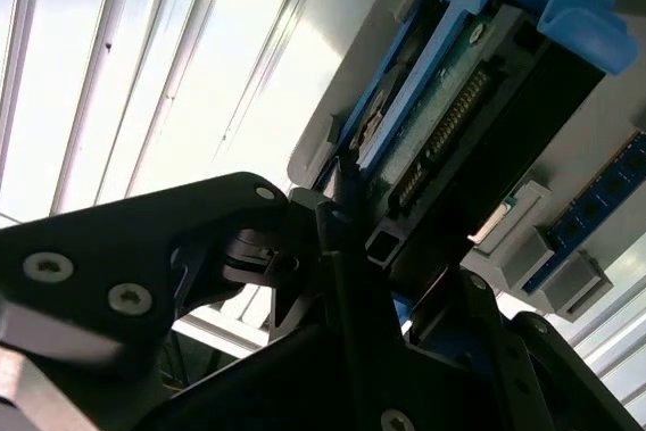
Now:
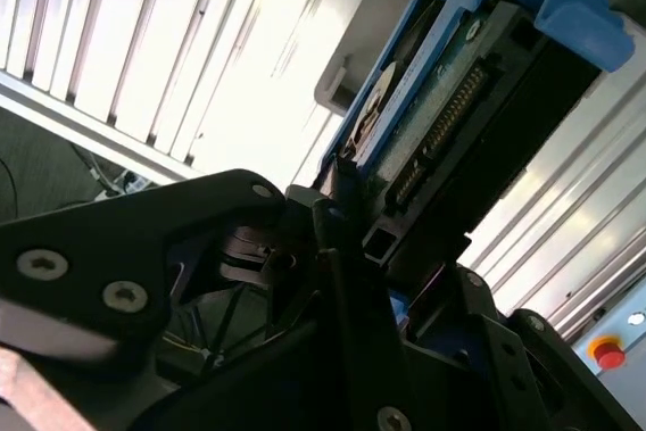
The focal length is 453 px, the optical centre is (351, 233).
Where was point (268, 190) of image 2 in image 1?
on the gripper
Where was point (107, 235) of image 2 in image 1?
on the gripper
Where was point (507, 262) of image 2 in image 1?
hidden
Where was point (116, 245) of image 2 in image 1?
on the gripper
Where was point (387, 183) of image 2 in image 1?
moved
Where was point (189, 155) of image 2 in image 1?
hidden
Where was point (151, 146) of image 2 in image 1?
hidden
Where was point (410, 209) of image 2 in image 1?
moved
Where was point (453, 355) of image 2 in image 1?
on the gripper
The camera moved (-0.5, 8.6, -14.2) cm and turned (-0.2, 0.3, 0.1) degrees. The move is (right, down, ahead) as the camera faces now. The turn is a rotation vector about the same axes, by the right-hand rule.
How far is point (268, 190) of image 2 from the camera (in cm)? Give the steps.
Match in image 1: it moves with the camera, so can't triangulate
Depth by eye ≈ 11.3 cm
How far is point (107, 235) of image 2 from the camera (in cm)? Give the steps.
Match in image 1: it moves with the camera, so can't triangulate
Depth by eye ≈ 7.7 cm
